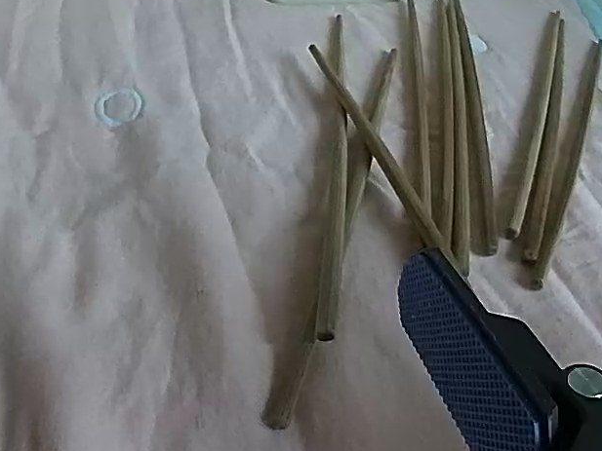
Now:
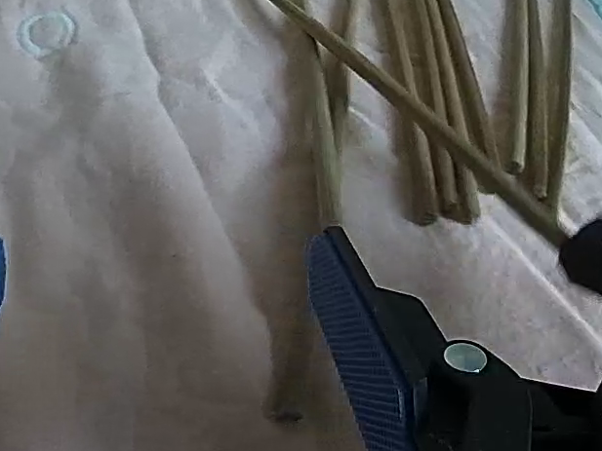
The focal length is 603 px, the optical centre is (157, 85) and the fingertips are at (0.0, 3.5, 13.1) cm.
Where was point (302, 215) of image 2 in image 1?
[311, 265]
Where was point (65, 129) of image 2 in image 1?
[127, 187]
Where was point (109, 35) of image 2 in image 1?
[170, 111]
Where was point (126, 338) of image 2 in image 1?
[157, 354]
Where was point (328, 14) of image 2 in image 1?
[362, 95]
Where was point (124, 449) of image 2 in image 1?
[143, 439]
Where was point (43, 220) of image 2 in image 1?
[102, 258]
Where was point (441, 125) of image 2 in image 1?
[447, 194]
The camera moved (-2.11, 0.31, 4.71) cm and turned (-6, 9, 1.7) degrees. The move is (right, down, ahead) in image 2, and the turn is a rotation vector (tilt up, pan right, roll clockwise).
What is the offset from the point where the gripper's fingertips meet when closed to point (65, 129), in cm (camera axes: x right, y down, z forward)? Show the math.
Same point in image 1: (127, 187)
Lens distortion: small
With the camera's turn undone = (127, 187) rotated by (6, -9, -1.7) degrees = (34, 126)
Parallax in x = 34 - 65 = -31 px
Pixels from centre = 34 - 157 = -123 px
Depth = (focal length * move right - pixels from centre * move ahead) / parallax = (603 * (-2.11) - (-123) * 4.71) / (-31) = (-1272.33 - (-579.33)) / (-31) = -693 / (-31) = 22.4 cm
Right of the camera = (x - centre x) * depth / focal length = (65 - 157) * 22.4 / 603 = -3.4 cm
Down from the camera = (y - centre y) * depth / focal length = (129 - 85) * 22.4 / 603 = 1.6 cm
From the fingertips = (right, down, depth) - fingertips = (-3.4, 1.6, 22.4) - (0.0, 3.5, 13.1) = (-3.4, -1.9, 9.3) cm
Would closing now pinch that exact spot? no
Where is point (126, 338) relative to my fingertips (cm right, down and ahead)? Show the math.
Same point in image 1: (157, 354)
Lens distortion: large, but it mostly cancels out here
With the camera's turn undone = (157, 354) rotated by (6, -9, -1.7) degrees = (70, 285)
Parallax in x = 70 - 126 = -56 px
Pixels from centre = 70 - 157 = -87 px
Depth = (focal length * move right - pixels from centre * move ahead) / parallax = (603 * (-2.11) - (-87) * 4.71) / (-56) = (-1272.33 - (-409.77)) / (-56) = -862.56 / (-56) = 15.4 cm
Right of the camera ~ -0.9 cm
Down from the camera ~ 6.9 cm
From the fingertips = (right, down, depth) - fingertips = (-0.9, 6.9, 15.4) - (0.0, 3.5, 13.1) = (-0.9, 3.4, 2.3) cm
Would closing now pinch that exact spot? no
